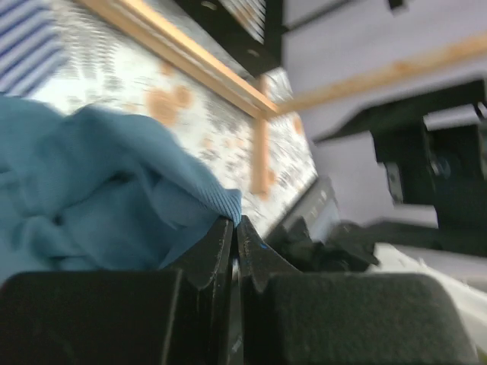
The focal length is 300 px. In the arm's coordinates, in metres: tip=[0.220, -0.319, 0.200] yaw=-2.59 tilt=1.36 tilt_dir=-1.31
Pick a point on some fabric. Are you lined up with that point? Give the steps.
Fabric: pixel (102, 192)
Where the gripper would land if it went straight down: (88, 243)
Offset right in the image ~ -0.001 m
Offset up in the image ~ 0.040 m
Image right, in the arm's axes = (cos(yaw), sin(yaw)) = (cos(-2.59), sin(-2.59)) = (-0.852, -0.524)
Image up, in the arm's axes = (-sin(yaw), cos(yaw)) = (0.524, -0.852)
Move = offset right * image right + offset up * image up = -0.001 * (-0.852, -0.524) + 0.040 * (0.524, -0.852) = (0.022, -0.034) m
New position = tip + move = (0.220, -0.319) + (0.022, -0.034) = (0.242, -0.353) m
Distance to move = sqrt(0.022**2 + (-0.034)**2) = 0.040 m
Lined up (within 0.02 m)? 0.040 >= 0.02, so no
